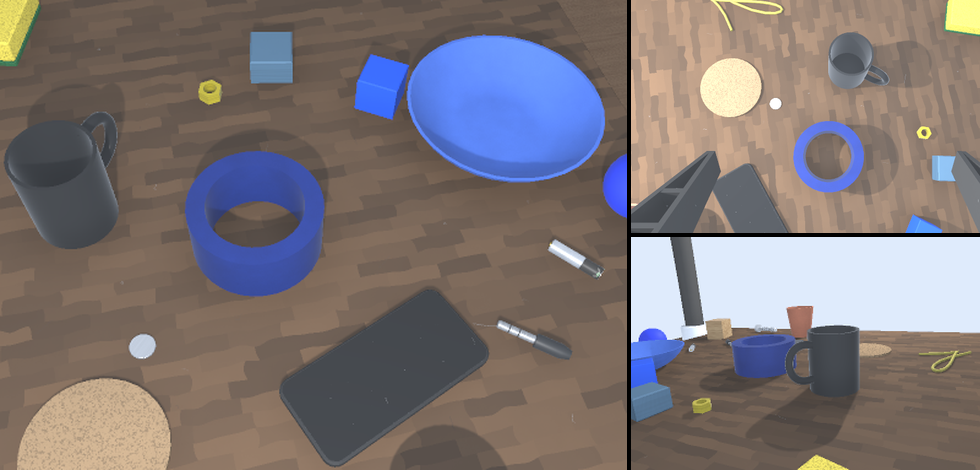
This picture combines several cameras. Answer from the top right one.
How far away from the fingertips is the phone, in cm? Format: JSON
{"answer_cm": 36.3}
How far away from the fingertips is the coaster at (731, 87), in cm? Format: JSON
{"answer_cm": 39.2}
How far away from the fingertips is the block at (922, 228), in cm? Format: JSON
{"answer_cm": 35.0}
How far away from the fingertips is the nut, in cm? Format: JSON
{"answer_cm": 37.6}
